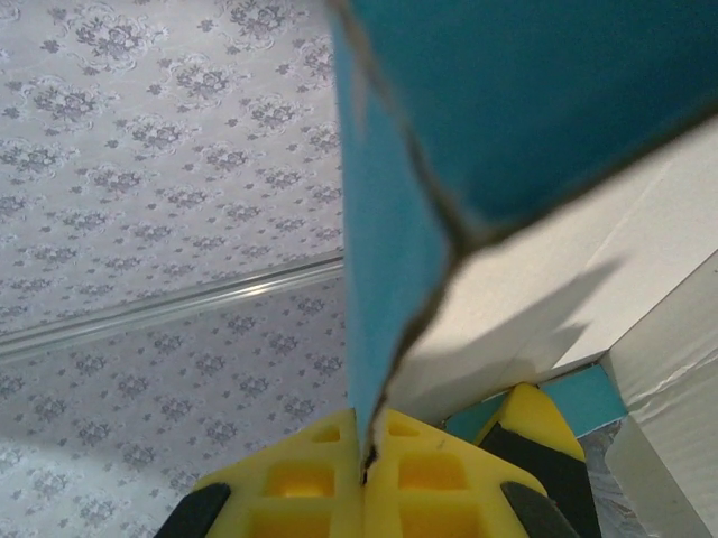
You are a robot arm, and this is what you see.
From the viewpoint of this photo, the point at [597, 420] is 20.4 centimeters away.
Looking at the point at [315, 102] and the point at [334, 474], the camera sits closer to the point at [334, 474].
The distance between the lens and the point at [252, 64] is 44.3 centimeters.
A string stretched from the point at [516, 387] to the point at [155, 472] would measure 67.3 centimeters.
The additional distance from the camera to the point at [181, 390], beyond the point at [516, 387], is 54.1 centimeters.
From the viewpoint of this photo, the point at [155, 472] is 67.6 centimeters away.
